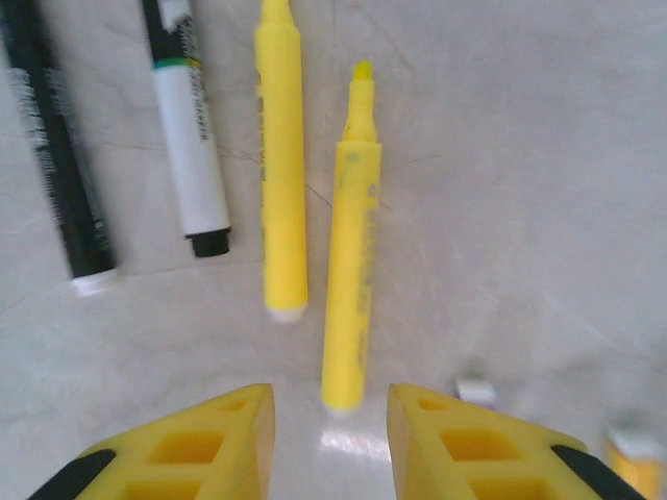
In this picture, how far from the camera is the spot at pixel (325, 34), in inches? It's 5.5 in away.
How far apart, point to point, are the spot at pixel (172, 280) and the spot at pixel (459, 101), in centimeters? I get 12.4 cm.
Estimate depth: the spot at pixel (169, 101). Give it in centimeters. 13.4 cm, roughly.
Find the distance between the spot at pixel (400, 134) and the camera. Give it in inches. Close to 5.6 in.
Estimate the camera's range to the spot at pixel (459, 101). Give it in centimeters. Estimated at 13.7 cm.
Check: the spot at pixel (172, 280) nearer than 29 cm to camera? yep
